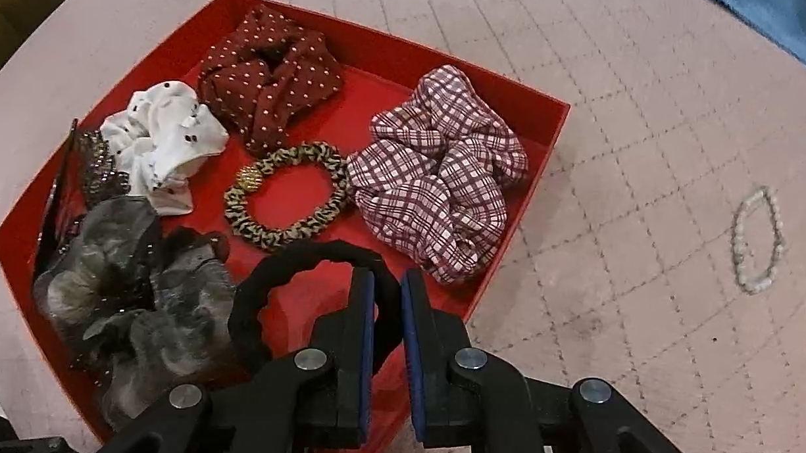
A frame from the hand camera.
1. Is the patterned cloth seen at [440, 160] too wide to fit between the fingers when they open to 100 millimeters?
no
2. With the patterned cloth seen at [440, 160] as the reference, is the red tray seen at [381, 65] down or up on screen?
up
